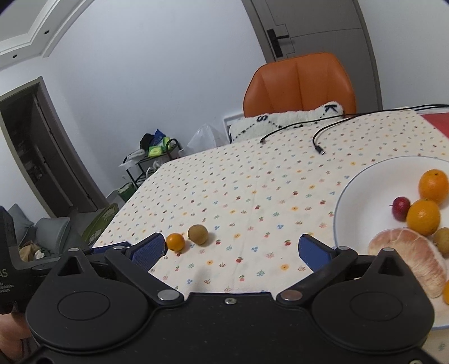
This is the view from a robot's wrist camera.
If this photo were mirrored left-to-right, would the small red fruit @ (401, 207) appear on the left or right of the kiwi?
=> left
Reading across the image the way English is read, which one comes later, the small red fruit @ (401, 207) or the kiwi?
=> the small red fruit
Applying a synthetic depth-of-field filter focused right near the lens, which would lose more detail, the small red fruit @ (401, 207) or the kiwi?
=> the kiwi
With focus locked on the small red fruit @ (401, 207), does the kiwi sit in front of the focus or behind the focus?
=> behind the focus
